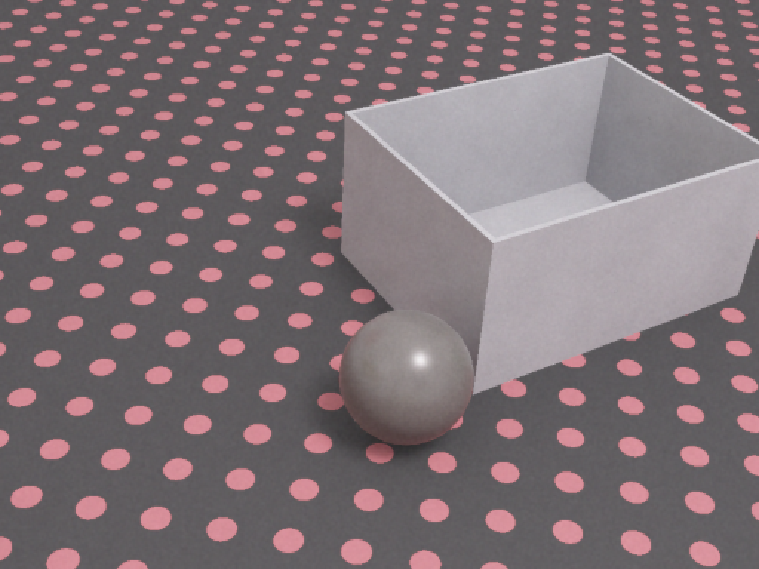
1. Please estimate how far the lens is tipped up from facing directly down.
53 deg
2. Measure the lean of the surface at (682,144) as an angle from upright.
0 deg
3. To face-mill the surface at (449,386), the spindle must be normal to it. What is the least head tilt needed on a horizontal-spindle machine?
26 deg
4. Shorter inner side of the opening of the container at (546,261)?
0.085 m
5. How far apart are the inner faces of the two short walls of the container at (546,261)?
0.114 m
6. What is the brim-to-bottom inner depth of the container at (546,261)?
0.057 m
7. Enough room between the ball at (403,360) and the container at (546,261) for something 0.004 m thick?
Yes
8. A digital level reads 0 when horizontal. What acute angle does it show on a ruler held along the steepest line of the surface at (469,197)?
90 deg
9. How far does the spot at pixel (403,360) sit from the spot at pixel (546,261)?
0.058 m
